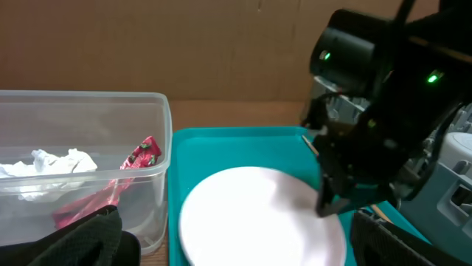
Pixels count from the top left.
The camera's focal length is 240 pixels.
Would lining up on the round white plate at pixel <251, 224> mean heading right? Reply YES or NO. YES
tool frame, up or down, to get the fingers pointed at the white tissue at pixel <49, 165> down
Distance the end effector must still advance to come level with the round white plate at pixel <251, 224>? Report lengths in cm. 14.1 cm
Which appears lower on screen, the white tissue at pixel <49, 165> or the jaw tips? the jaw tips
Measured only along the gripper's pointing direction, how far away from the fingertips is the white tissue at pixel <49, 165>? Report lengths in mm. 169 mm
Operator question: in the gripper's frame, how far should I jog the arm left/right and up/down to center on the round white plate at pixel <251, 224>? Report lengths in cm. right: 1.9 cm; down: 15.4 cm
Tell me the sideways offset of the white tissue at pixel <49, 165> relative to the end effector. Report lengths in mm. left: 225 mm
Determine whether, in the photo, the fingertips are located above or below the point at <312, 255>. above
